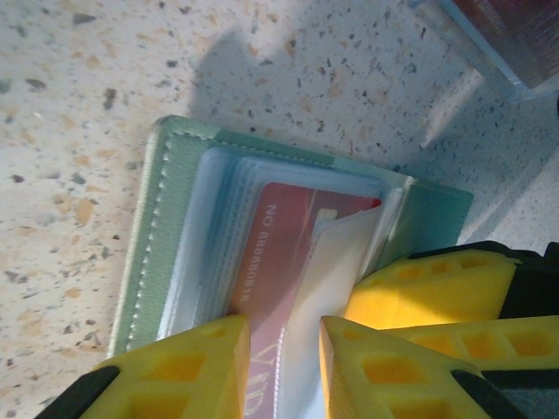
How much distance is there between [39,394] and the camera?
0.265ft

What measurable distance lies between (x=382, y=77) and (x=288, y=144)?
4.2 cm

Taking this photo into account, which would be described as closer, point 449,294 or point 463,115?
point 449,294

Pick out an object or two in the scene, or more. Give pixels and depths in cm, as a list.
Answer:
- card holder [166,218]: 7.9 cm

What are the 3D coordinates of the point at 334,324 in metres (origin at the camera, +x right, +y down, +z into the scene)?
(0.014, 0.028, 0.083)

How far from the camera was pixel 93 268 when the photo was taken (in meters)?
0.08

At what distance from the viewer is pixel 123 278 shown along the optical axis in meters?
0.08

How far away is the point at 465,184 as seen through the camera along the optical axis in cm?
17.3

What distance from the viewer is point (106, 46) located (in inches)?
2.58

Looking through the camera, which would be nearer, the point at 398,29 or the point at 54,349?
the point at 54,349

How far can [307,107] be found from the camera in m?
0.10

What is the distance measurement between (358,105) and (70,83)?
0.08m

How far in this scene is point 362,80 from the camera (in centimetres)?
10.8

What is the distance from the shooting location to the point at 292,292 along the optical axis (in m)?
0.10

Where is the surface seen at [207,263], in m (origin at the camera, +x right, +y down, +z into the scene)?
(-0.018, 0.014, 0.085)

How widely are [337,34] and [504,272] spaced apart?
98 millimetres

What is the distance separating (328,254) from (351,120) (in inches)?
1.73

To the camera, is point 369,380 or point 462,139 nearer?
point 369,380
